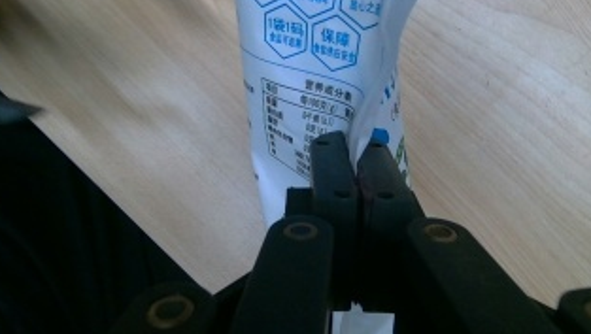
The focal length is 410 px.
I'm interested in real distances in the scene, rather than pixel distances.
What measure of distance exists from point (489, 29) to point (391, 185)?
0.192m

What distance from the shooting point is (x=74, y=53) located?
0.851 feet

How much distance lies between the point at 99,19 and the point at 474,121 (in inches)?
9.36

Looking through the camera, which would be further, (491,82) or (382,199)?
(491,82)

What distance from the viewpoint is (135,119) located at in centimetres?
26.0

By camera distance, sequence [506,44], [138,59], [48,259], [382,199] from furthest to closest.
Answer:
1. [48,259]
2. [138,59]
3. [506,44]
4. [382,199]

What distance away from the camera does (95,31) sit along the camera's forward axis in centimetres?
25.6

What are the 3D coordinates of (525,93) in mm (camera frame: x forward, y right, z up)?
(234, 135, 43)

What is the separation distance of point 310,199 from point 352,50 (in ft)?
0.139

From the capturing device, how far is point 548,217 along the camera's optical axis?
0.790 ft

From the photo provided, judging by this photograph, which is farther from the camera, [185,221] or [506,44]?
[185,221]

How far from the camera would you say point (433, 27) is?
0.235m

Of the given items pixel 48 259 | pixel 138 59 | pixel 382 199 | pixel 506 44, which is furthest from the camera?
pixel 48 259

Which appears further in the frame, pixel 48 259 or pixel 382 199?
pixel 48 259

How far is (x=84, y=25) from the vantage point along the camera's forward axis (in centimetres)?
25.6

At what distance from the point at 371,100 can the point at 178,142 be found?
0.176 metres

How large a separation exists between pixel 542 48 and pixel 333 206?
0.708ft

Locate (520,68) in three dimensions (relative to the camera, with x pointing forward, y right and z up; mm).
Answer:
(233, 132, 57)

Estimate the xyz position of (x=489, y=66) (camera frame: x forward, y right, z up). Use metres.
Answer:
(0.234, 0.114, 0.059)

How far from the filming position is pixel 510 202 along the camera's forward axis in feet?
0.795

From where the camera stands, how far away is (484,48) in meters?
0.233

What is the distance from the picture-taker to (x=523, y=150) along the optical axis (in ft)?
0.780

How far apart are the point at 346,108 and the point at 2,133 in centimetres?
29.9
